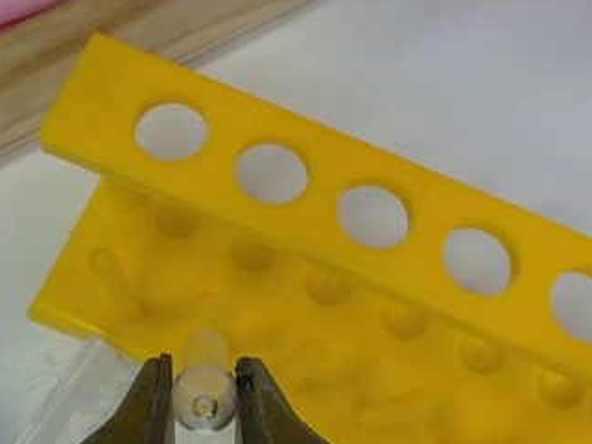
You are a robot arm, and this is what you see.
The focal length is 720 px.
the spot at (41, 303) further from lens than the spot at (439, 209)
Yes.
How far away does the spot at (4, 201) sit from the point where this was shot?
About 28.8 centimeters.
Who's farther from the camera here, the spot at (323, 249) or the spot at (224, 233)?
The spot at (224, 233).
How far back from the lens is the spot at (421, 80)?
About 33.3 centimeters.
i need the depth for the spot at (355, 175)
About 21.4 centimeters.
